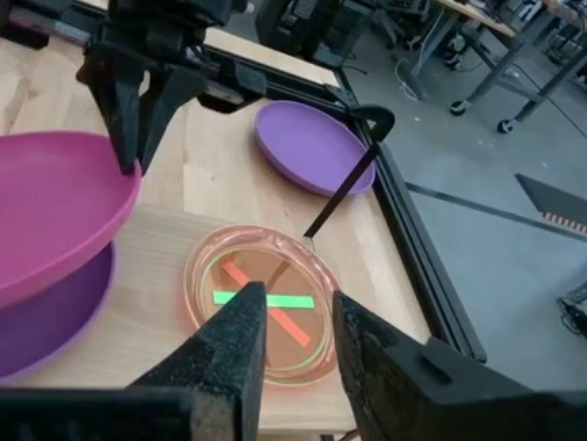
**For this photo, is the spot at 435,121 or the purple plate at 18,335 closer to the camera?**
Looks like the purple plate at 18,335.

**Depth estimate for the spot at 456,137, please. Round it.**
316 cm or so.

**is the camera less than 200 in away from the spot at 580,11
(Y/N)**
Y

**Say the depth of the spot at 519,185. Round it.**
Maybe 314 cm.

